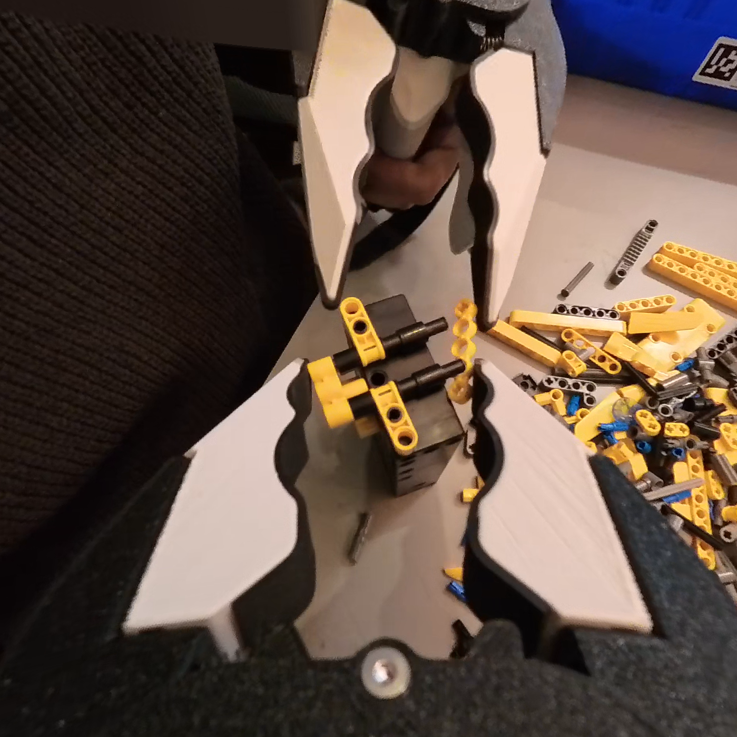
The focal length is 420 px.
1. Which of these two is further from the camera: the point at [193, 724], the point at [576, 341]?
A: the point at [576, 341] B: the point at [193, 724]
A
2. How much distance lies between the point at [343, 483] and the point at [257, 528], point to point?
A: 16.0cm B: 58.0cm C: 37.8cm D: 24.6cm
A
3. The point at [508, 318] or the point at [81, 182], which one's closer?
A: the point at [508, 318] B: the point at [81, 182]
B
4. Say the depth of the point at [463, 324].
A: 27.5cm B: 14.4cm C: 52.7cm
B
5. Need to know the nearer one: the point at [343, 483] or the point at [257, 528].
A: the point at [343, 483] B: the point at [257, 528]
B
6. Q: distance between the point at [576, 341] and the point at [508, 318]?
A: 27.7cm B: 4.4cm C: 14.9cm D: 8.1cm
B
